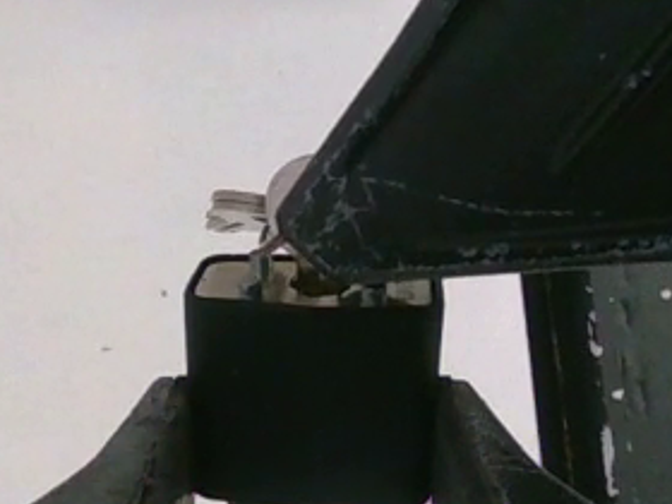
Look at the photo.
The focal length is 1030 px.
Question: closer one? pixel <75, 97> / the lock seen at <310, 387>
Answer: the lock seen at <310, 387>

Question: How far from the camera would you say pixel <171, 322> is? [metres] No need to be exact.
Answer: 0.30 metres

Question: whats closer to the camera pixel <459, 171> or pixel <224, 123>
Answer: pixel <459, 171>

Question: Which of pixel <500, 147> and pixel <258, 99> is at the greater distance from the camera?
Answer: pixel <258, 99>

